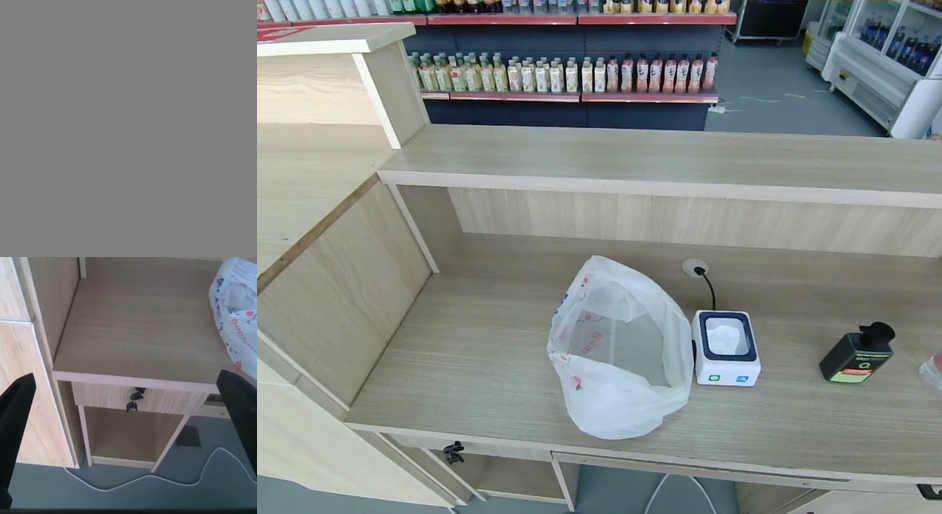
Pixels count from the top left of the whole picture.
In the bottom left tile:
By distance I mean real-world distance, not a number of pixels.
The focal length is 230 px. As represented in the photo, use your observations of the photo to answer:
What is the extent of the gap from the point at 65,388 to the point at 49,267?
0.270m

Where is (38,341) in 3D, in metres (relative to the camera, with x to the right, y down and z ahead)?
(-0.155, -0.075, 0.392)

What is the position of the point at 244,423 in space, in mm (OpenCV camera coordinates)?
(51, 17, 111)

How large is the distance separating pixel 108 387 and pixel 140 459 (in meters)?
0.552

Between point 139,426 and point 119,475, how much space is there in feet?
0.769

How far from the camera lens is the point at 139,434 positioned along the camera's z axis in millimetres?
1005

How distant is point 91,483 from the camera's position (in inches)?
39.04

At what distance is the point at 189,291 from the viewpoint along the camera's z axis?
643mm

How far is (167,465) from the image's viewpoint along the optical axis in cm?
108.1

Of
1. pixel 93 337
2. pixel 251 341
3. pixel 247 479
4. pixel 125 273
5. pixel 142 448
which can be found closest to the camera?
pixel 251 341

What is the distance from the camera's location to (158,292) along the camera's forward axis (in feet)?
2.056

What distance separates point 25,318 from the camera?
34.7cm

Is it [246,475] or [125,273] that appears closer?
[125,273]

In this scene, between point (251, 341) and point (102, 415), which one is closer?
point (251, 341)

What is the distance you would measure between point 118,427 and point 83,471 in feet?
0.809

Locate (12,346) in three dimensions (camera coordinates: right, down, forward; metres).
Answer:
(-0.206, -0.069, 0.398)

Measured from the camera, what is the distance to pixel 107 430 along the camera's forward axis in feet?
3.272

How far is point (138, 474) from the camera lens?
104.1cm

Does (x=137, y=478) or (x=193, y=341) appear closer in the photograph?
(x=193, y=341)

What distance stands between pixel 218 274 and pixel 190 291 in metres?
0.092

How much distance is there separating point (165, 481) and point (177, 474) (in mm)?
65

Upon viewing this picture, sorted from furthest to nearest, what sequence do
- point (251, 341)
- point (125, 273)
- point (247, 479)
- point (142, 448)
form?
point (247, 479)
point (142, 448)
point (125, 273)
point (251, 341)

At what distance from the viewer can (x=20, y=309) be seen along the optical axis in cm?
33.6
